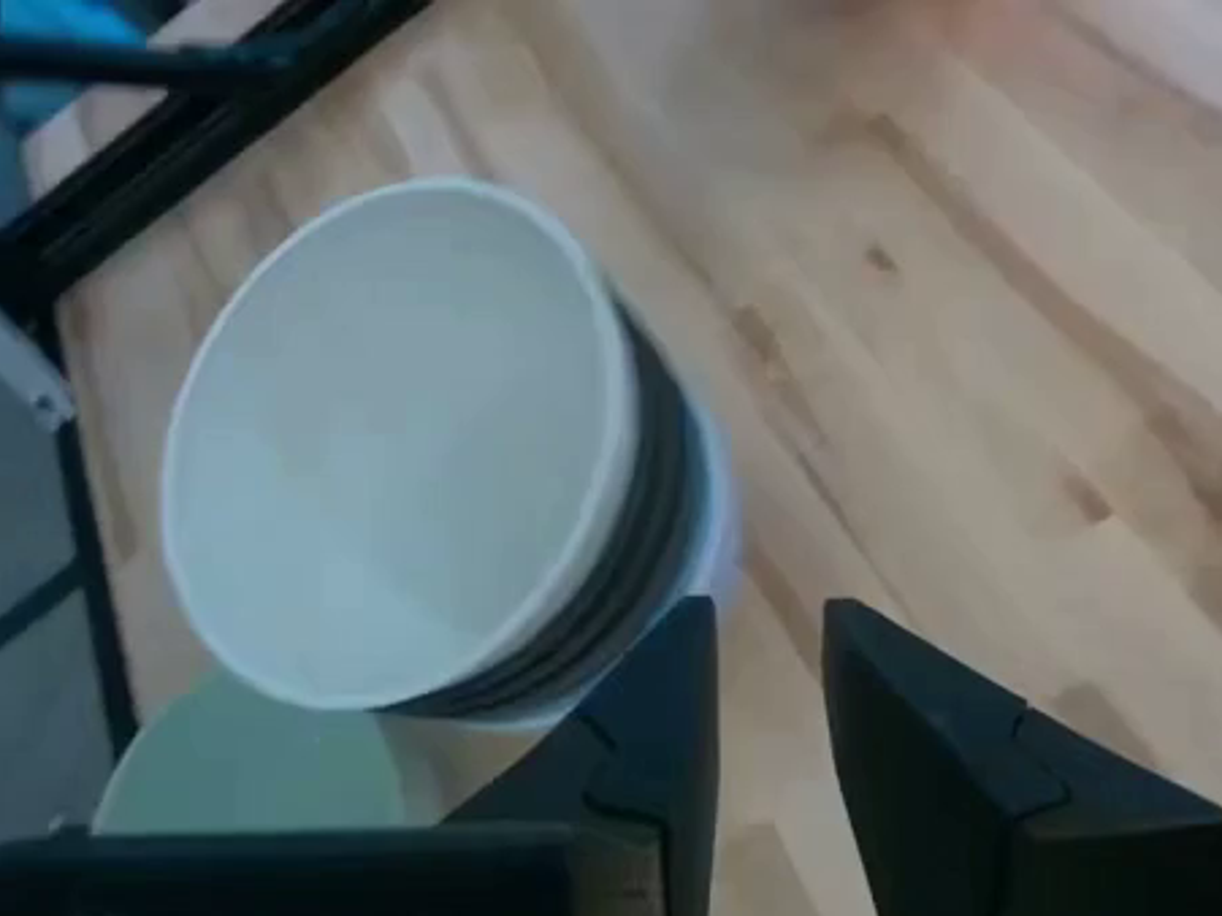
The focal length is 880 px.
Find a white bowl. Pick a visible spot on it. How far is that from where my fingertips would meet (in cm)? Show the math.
Where the fingertips would meet: at (790, 633), depth ~ 10.9 cm
White bowl: at (405, 421), depth ~ 29.1 cm
Ahead = object depth - fingertip depth = 29.1 - 10.9 = 18.2 cm
Right of the fingertips ~ -11.0 cm
Down from the fingertips ~ -3.9 cm
Distance = sqrt(ahead**2 + right**2 + down**2) = sqrt(18.2**2 + (-11.0)**2 + (-3.9)**2) = 21.6 cm
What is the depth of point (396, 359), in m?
0.285
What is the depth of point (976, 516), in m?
0.352
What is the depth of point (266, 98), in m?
0.578
